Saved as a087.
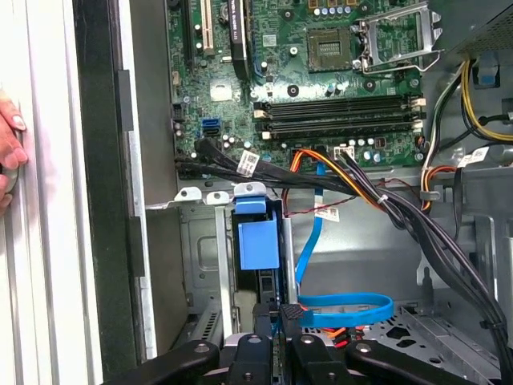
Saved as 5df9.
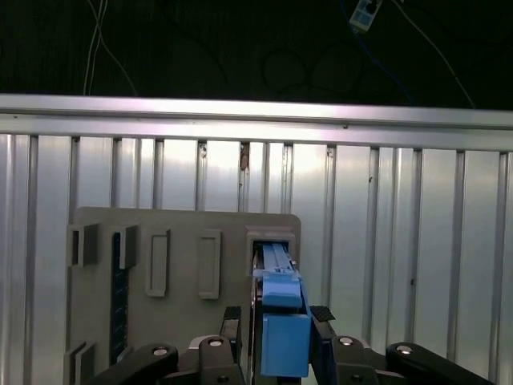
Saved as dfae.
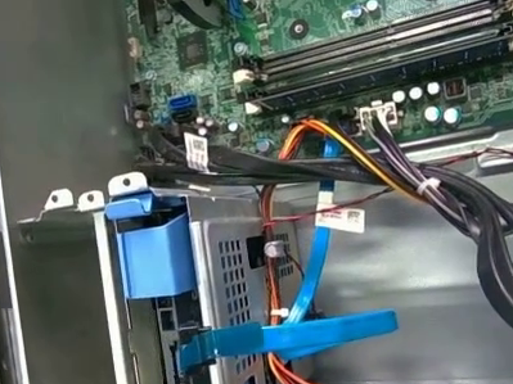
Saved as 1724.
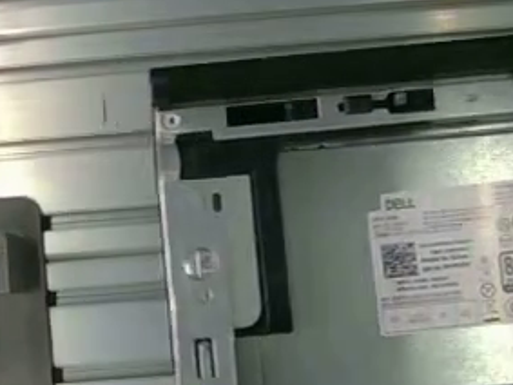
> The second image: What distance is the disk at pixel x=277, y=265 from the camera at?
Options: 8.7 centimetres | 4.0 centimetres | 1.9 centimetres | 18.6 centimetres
18.6 centimetres
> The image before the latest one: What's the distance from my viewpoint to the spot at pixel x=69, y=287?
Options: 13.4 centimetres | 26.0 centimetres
26.0 centimetres
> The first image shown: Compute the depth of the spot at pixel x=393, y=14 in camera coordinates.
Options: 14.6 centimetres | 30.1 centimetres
30.1 centimetres
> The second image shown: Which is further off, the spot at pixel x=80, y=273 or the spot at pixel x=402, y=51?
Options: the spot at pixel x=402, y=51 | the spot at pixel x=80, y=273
the spot at pixel x=402, y=51
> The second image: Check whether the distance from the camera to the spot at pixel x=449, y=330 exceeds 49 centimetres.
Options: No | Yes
No
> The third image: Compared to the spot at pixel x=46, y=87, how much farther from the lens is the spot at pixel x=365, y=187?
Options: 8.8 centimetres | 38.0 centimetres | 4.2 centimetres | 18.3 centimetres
4.2 centimetres
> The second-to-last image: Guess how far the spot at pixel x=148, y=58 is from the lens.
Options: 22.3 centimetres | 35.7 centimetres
35.7 centimetres
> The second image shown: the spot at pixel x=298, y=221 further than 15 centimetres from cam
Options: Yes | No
Yes
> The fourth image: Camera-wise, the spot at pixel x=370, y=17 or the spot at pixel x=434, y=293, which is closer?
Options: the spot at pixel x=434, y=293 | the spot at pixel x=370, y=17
the spot at pixel x=434, y=293
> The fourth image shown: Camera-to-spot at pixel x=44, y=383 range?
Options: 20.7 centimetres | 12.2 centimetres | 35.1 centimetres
35.1 centimetres
